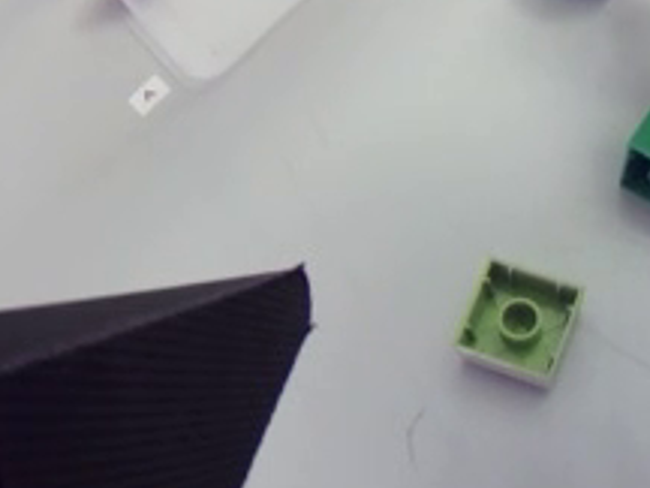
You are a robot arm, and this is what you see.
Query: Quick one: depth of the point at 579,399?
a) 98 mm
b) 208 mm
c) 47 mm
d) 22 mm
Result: b)
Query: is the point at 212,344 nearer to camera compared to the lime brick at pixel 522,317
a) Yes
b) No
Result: a)
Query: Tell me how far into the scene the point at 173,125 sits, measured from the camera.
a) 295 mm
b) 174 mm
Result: a)
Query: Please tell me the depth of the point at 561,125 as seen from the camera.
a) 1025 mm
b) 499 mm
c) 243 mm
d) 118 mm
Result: c)
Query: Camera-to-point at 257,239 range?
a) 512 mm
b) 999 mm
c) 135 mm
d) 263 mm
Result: d)
